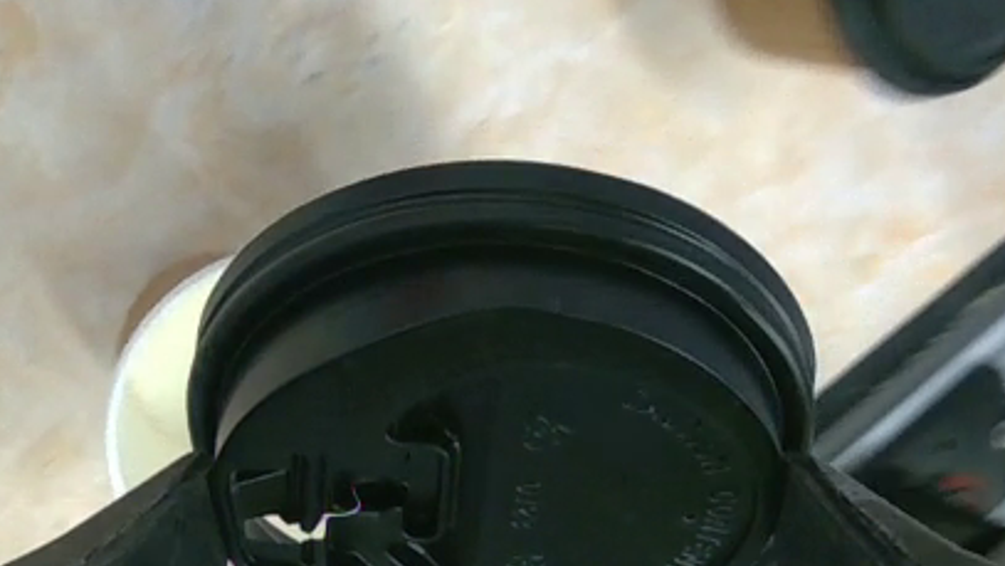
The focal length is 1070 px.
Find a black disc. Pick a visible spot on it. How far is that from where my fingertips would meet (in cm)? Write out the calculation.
Where the fingertips would meet: at (501, 483), depth ≈ 14.9 cm
Black disc: at (502, 391), depth ≈ 12.8 cm
Forward = object depth - fingertip depth = 12.8 - 14.9 = -2.1 cm
Right of the fingertips ≈ 0.0 cm
Down from the fingertips ≈ -1.4 cm
Distance = √(forward² + right² + down²) = √((-2.1)² + 0.0² + (-1.4)²) = 2.5 cm
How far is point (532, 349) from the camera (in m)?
0.124
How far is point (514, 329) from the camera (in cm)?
12.2
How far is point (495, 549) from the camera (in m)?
0.143
